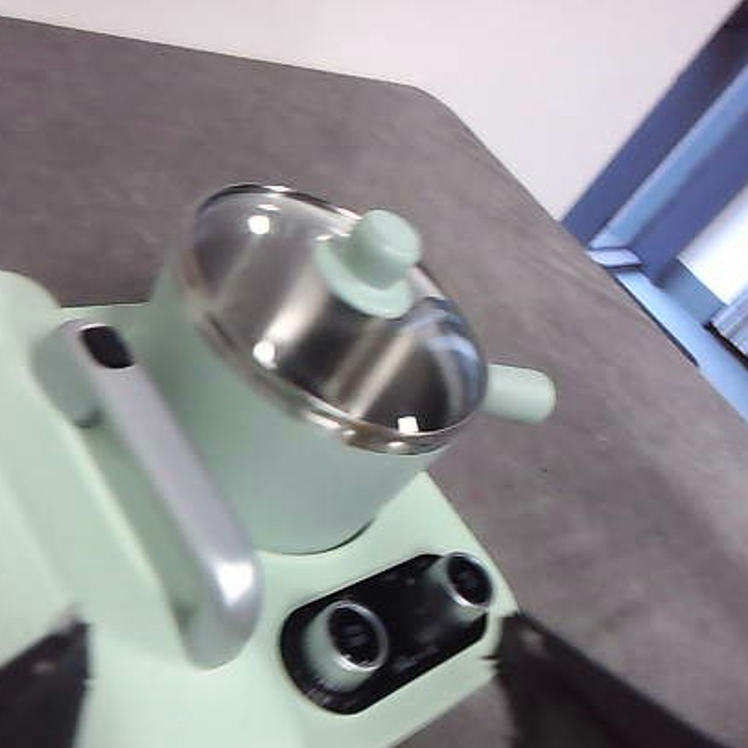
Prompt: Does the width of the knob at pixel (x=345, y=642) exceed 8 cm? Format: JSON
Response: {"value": false}

